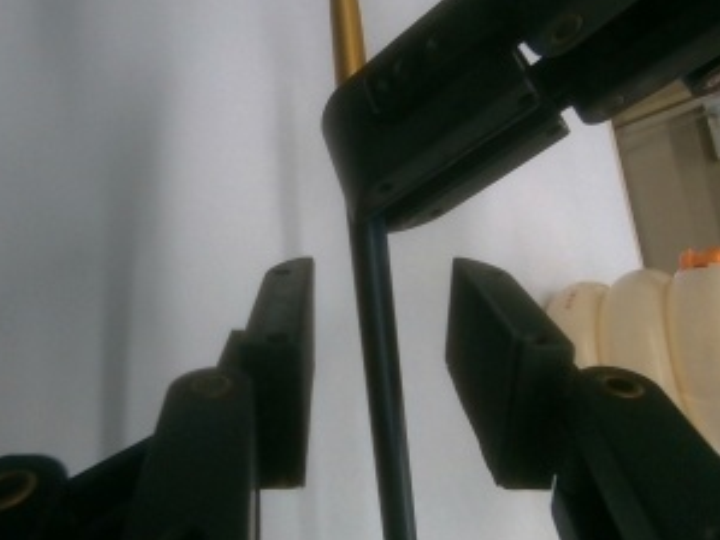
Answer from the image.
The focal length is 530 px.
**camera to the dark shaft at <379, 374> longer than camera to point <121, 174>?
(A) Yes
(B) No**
(B) No

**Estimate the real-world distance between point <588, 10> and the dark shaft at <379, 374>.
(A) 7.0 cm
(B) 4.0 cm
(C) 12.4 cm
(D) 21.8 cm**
(A) 7.0 cm

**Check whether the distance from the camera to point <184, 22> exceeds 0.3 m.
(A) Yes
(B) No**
(B) No

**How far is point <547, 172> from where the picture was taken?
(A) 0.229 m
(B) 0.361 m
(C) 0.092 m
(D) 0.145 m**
(B) 0.361 m

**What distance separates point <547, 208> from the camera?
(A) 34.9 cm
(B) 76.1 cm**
(A) 34.9 cm

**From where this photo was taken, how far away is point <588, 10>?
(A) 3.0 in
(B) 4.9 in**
(A) 3.0 in

